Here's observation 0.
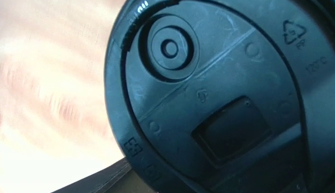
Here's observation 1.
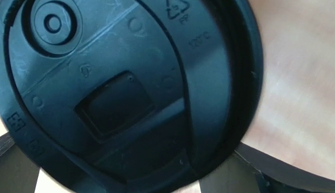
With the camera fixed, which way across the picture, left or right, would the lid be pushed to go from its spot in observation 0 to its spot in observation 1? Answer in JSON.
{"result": "left"}
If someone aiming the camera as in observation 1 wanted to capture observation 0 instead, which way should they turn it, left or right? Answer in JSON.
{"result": "left"}
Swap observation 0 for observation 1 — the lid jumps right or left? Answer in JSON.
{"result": "left"}
